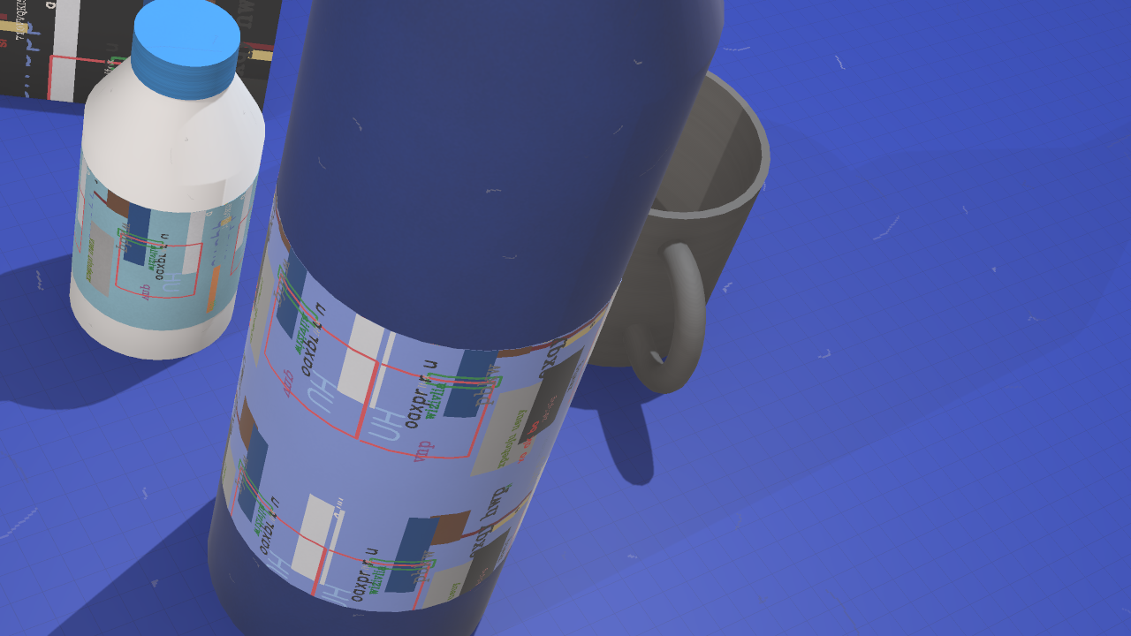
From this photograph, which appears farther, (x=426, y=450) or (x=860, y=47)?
(x=860, y=47)

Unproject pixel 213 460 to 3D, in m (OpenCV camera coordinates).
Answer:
(-0.110, 0.045, 0.575)

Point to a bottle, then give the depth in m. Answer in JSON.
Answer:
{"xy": [166, 186], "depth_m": 0.536}

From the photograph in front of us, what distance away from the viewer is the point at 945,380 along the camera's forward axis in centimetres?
68.0

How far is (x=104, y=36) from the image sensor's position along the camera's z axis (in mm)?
638

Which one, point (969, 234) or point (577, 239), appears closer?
point (577, 239)

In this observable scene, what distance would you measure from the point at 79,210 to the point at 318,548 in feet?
0.485

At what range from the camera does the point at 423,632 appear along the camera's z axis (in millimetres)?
524

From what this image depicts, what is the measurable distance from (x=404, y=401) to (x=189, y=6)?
0.528ft

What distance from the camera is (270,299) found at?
17.77 inches

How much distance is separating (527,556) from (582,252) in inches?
7.67

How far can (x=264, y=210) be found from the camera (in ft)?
2.131

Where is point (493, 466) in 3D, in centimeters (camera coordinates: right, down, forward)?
(-1.8, 3.8, 46.7)

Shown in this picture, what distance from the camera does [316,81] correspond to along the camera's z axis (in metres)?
0.398

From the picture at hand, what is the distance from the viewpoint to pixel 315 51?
0.396 m

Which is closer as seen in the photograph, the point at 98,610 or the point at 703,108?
the point at 98,610

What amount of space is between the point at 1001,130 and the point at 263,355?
0.425 m

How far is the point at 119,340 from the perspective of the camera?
58.9cm
